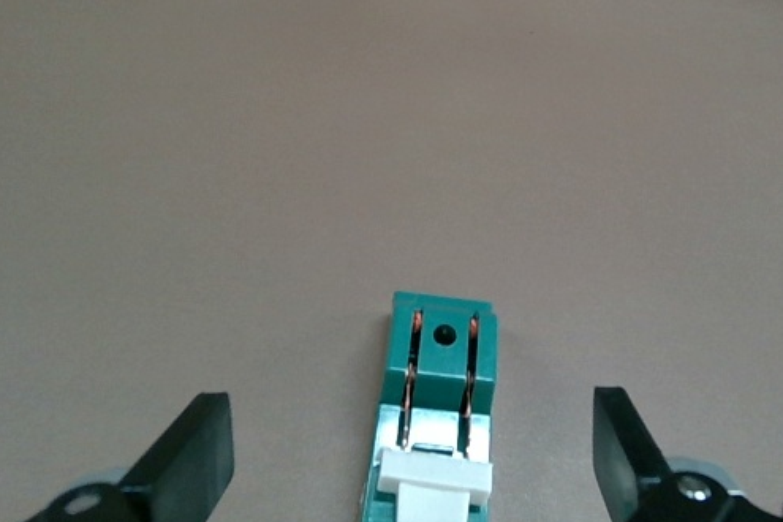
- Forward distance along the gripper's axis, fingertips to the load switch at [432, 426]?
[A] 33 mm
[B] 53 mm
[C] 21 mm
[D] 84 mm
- [B] 53 mm
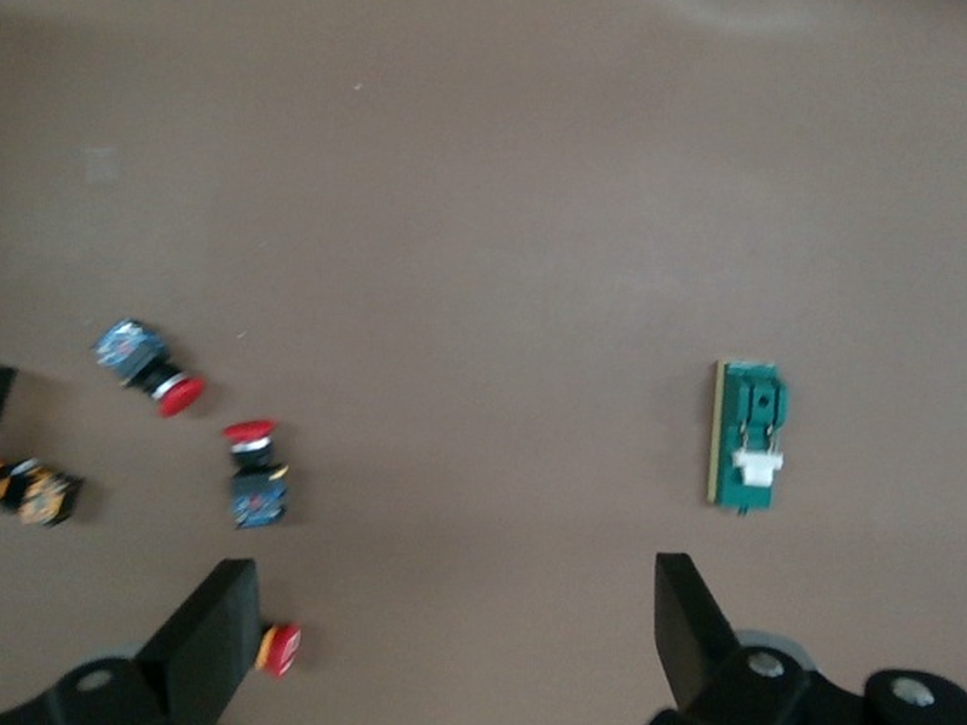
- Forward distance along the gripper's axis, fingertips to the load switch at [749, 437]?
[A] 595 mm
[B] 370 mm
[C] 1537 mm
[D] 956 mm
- [B] 370 mm
